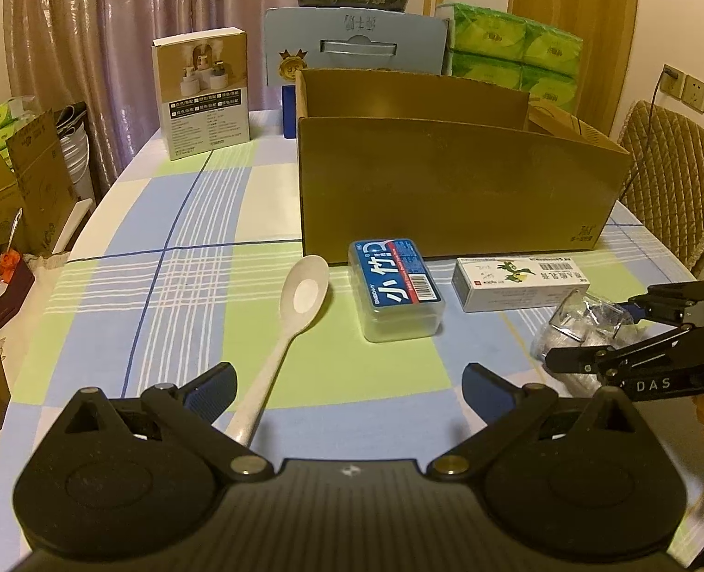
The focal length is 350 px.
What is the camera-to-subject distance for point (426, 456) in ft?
0.58

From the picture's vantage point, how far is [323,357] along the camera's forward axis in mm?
226

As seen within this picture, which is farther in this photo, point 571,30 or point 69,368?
point 571,30

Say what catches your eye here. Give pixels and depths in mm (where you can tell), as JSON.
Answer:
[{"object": "blue label", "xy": [395, 288], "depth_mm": 235}, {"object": "open brown cardboard box", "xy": [446, 186], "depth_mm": 255}, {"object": "upright product box", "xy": [205, 93], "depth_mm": 408}, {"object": "padded chair", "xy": [673, 172]}, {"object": "white spoon", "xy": [302, 297], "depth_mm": 256}, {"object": "white medicine carton", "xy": [520, 283], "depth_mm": 254}]

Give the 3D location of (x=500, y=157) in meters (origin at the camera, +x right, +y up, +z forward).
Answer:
(0.117, 0.101, 0.241)

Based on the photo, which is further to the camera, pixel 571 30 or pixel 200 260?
pixel 571 30

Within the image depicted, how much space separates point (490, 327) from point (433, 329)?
0.164 feet

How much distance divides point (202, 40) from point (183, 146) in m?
0.16

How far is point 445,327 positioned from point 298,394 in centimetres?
11.8

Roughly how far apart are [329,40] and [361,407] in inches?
18.84

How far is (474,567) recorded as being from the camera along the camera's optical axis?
35mm

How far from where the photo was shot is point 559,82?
0.46 meters

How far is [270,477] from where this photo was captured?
58 mm

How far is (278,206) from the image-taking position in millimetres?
364

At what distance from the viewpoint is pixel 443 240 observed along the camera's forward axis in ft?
0.97

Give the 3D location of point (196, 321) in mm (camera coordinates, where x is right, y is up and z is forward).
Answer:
(-118, -27, 242)

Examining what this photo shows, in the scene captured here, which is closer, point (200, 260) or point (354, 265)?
point (354, 265)

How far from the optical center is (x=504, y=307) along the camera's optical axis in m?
0.26
